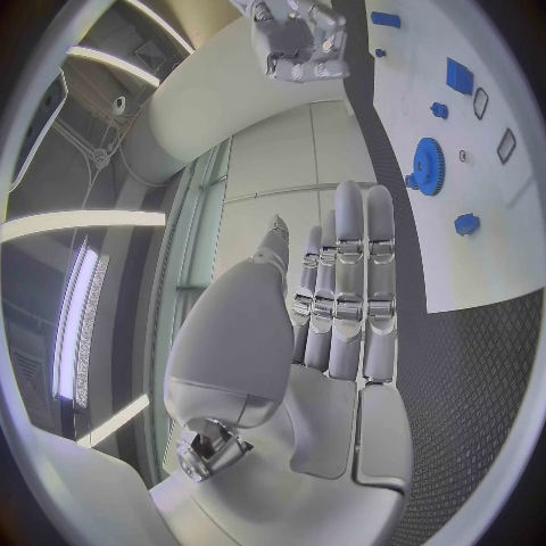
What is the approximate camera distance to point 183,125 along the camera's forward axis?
111.1 centimetres

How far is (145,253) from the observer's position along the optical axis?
5.660ft

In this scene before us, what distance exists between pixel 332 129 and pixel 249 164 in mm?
831

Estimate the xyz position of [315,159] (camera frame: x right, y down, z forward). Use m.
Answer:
(0.324, -0.764, 1.120)

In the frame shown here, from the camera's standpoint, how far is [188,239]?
2036 mm

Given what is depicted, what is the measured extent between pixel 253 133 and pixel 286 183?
783mm

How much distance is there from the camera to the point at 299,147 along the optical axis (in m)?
1.193

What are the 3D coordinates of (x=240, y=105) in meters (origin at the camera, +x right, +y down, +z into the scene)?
(-0.341, -1.299, 1.114)

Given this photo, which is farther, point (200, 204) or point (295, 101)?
point (200, 204)

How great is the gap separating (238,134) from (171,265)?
5.208 ft

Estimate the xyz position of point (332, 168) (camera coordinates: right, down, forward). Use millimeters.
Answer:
(441, -669, 1058)

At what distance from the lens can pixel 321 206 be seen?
3.405 ft

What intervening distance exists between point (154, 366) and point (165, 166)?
6.803 ft

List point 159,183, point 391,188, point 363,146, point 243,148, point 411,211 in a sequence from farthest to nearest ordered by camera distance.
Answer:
point 159,183, point 243,148, point 363,146, point 391,188, point 411,211

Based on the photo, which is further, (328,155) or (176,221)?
(176,221)

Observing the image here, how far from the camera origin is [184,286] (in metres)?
1.866

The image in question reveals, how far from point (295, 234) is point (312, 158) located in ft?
1.901

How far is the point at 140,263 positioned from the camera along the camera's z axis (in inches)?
66.12

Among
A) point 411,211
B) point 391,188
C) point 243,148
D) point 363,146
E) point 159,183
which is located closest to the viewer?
point 411,211

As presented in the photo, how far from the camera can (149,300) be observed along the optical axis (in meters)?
1.493

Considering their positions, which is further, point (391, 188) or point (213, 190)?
point (213, 190)

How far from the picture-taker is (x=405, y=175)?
0.674ft

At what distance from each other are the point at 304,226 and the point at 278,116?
1182 mm
